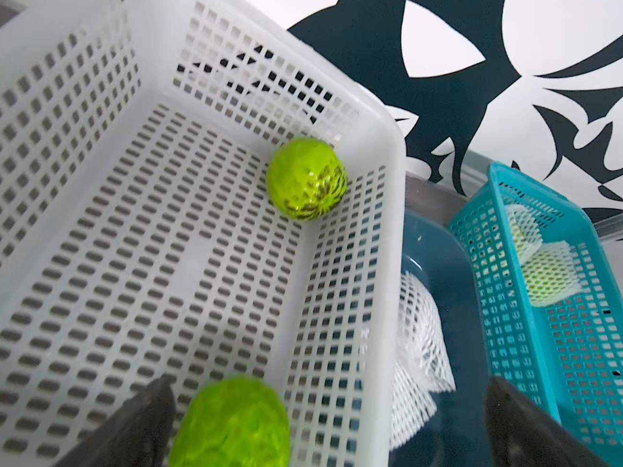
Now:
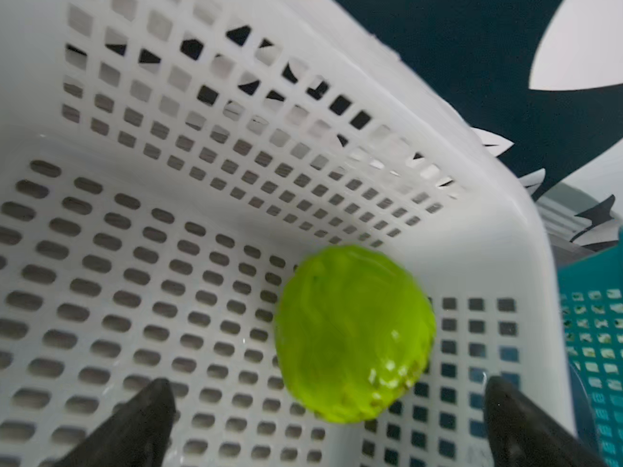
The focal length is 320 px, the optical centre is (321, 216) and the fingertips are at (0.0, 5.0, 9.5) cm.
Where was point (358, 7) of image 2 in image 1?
[307, 38]
